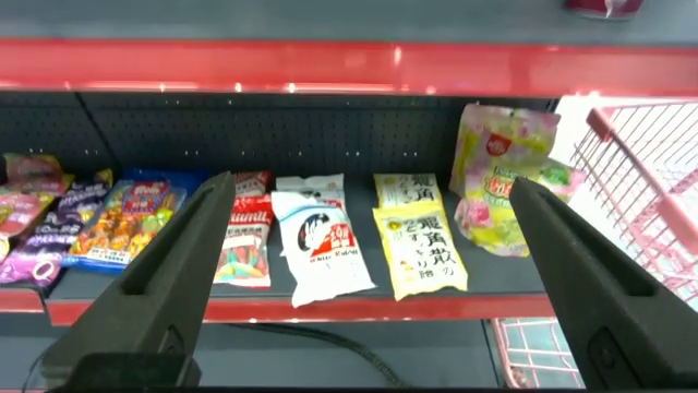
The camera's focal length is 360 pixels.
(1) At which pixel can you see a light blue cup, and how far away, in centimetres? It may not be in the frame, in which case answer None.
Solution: None
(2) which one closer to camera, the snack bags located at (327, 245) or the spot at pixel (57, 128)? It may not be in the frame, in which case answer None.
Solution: Between the snack bags located at (327, 245) and the spot at pixel (57, 128), the lens is nearest to the snack bags located at (327, 245).
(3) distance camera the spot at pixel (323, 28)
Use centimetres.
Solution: From where the picture was taken, the spot at pixel (323, 28) is about 26.6 centimeters away.
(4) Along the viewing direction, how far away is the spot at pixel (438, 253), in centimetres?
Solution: From the viewpoint of this photo, the spot at pixel (438, 253) is 53.7 centimeters away.
